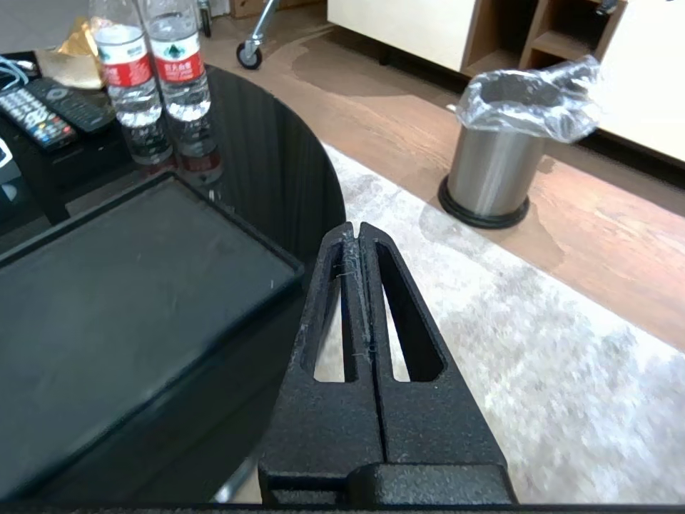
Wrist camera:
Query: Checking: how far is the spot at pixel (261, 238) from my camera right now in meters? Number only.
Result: 0.50
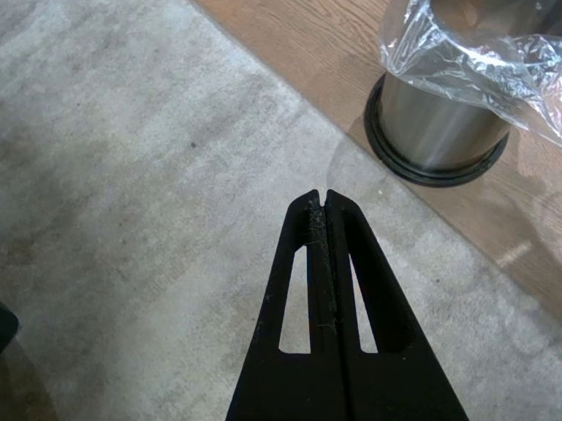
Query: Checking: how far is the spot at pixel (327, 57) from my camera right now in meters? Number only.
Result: 0.86
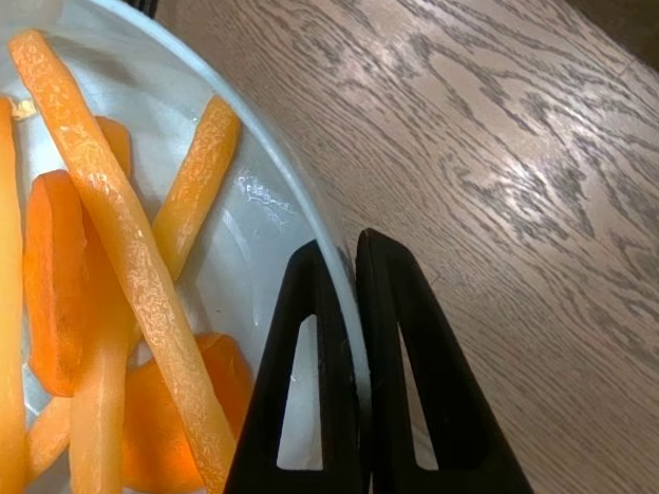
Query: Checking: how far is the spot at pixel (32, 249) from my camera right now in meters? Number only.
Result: 0.12
